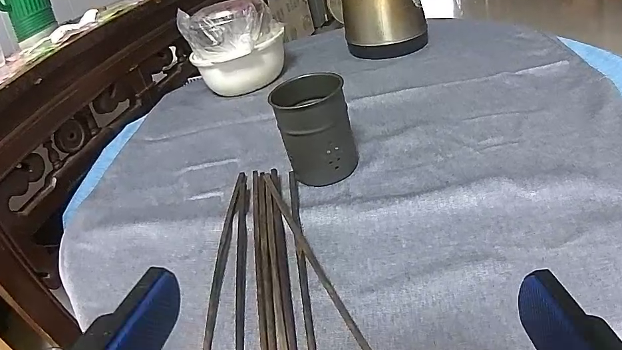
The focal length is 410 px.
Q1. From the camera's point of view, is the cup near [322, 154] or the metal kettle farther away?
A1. the metal kettle

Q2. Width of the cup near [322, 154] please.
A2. 7.3 centimeters

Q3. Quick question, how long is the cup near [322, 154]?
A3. 12.8 centimeters

